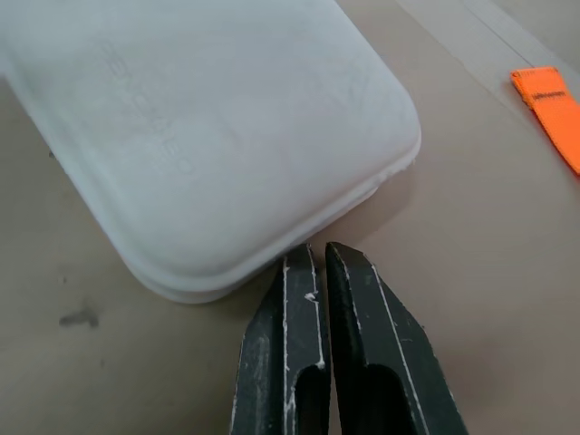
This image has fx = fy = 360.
Which is the more distant of pixel (81, 284) and pixel (541, 107)?
[1] pixel (81, 284)
[2] pixel (541, 107)
2

what is distance of pixel (272, 305) to the camera
[1] 112 mm
[2] 69 mm
2

What's the camera's distance to pixel (78, 109)?
[1] 81 mm
[2] 170 mm
[3] 38 mm
[4] 360 mm
1

Length of the straight line joining pixel (78, 109) and pixel (541, 107)?
[1] 41 mm
[2] 85 mm
[3] 20 mm
[4] 175 mm
4

Pixel (326, 113) — depth?
[1] 210 mm
[2] 44 mm
[3] 96 mm
3

Depth reading at pixel (185, 90)?
[1] 88 mm
[2] 145 mm
1

